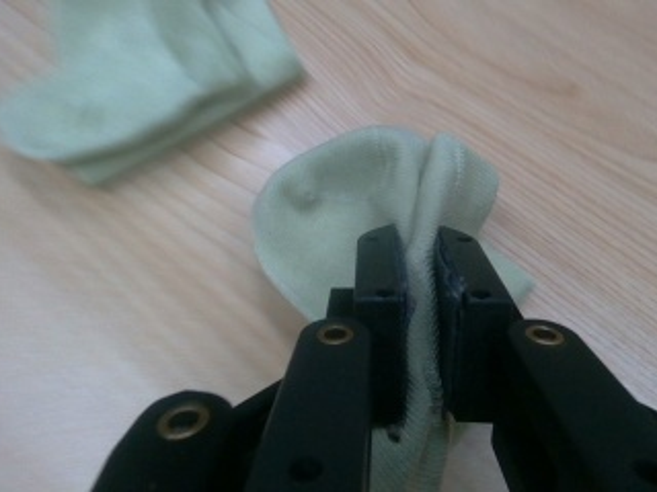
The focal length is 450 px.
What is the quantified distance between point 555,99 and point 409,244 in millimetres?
107

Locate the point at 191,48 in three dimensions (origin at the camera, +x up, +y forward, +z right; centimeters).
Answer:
(6.4, 14.8, -4.4)

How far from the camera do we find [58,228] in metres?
0.138

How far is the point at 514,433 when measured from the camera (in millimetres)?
67

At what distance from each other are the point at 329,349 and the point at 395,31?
146 millimetres

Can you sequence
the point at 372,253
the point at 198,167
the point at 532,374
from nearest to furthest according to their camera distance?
the point at 532,374, the point at 372,253, the point at 198,167

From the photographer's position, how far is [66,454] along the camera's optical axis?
0.373 feet

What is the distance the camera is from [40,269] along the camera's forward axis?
133 millimetres

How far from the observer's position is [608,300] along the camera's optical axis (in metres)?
0.127

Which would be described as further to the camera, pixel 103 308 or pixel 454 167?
pixel 103 308

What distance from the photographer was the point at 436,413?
8.1cm

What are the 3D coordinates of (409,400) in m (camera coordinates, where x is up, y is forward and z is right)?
(-0.028, 0.081, 0.015)

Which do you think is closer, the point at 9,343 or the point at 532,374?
the point at 532,374

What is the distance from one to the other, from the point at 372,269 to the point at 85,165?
0.100 m

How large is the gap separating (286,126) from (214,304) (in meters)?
0.065

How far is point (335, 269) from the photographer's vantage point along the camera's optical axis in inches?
4.01

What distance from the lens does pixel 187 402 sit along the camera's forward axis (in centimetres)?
6.2

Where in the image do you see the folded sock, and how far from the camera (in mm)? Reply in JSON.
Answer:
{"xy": [138, 70], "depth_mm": 148}
